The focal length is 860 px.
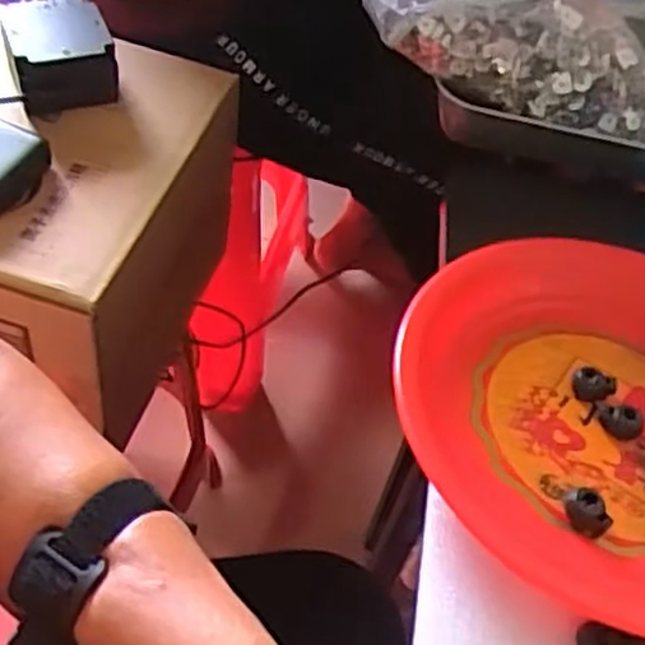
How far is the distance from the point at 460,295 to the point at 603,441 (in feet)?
0.344

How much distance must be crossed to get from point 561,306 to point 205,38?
1.669 feet

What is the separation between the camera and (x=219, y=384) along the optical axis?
47.60 inches

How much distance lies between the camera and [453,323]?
0.464 m

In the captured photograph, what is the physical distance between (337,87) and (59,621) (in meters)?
0.671

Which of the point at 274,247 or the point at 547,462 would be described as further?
the point at 274,247

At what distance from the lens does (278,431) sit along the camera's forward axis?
4.088 ft

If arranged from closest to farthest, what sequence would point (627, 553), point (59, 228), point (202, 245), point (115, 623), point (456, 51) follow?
point (115, 623) → point (627, 553) → point (456, 51) → point (59, 228) → point (202, 245)

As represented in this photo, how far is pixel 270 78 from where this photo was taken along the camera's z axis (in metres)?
0.859

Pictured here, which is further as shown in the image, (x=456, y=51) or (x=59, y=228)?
(x=59, y=228)

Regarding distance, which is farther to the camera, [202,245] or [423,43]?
[202,245]

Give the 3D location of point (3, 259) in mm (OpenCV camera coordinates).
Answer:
(-209, -42, 564)

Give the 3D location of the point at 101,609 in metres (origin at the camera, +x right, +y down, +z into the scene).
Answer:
(-0.082, 0.107, 0.327)

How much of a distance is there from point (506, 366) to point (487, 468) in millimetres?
72

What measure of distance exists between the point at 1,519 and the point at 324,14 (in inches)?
26.02

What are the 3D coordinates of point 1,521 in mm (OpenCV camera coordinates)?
(-131, 81, 356)

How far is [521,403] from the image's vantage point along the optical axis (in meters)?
0.445

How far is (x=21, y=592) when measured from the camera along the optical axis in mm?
342

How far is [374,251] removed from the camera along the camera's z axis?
1.401 meters

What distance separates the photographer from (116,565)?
1.100 ft

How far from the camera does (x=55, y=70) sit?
2.036 feet

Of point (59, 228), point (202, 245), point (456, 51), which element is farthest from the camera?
point (202, 245)

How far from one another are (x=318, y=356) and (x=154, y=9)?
623 millimetres
